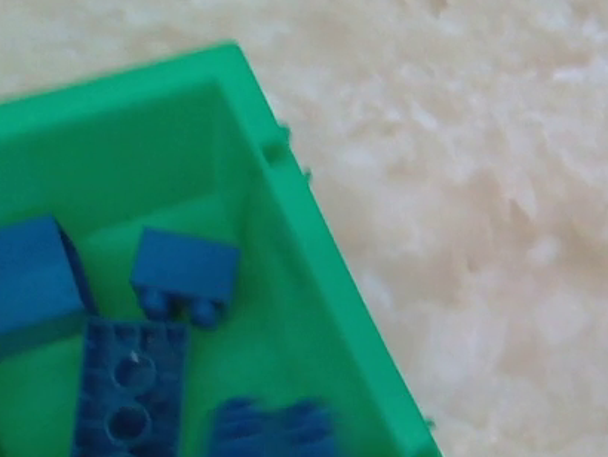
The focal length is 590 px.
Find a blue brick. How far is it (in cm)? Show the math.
Pixel: (181, 272)
Endpoints: (132, 270), (233, 289)
Span in the image = √((233 − 132)² + (289 − 270)²) = 103 px
Actual span ≈ 3.1 cm
Distance from the camera = focal length × actual span / span in the image = 590 × 3.1 / 103 = 17.8 cm
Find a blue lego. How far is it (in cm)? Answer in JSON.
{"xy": [6, 291], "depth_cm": 17.0}
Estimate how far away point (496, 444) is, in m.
0.233
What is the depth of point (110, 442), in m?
0.175
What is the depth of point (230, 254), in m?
0.189
